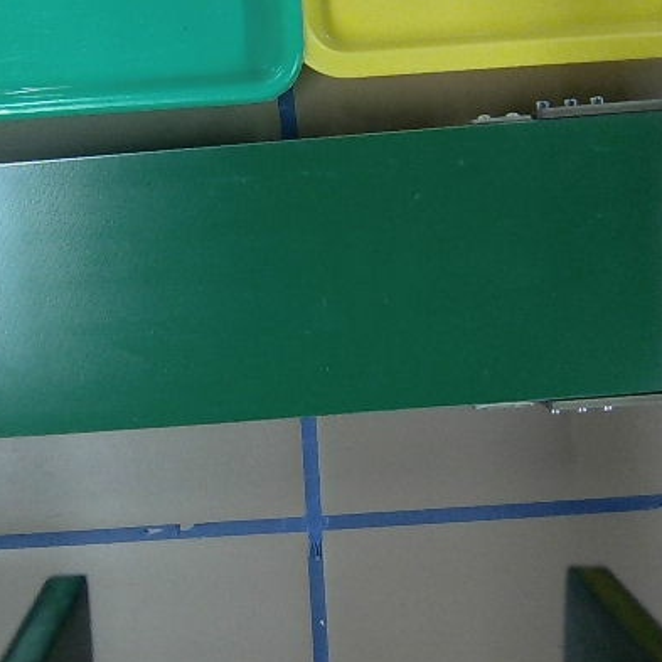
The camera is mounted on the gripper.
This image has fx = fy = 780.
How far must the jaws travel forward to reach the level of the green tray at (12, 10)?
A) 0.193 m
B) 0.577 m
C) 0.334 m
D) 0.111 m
C
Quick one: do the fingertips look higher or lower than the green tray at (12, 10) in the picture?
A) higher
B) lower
B
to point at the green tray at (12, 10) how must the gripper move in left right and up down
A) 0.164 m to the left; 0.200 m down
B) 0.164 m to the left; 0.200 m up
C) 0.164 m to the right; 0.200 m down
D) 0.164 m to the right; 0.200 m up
B
